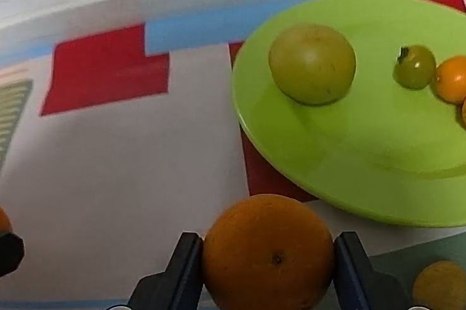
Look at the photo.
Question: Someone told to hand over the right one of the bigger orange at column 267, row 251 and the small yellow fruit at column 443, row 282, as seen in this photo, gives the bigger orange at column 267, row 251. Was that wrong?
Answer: yes

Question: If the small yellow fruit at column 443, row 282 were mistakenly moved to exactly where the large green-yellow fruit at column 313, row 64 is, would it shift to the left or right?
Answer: left

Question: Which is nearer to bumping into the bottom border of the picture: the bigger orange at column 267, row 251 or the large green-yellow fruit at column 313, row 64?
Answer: the bigger orange

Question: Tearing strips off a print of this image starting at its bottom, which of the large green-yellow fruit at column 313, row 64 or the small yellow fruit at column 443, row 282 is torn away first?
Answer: the small yellow fruit

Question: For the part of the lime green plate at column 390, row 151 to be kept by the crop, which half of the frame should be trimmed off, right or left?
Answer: left

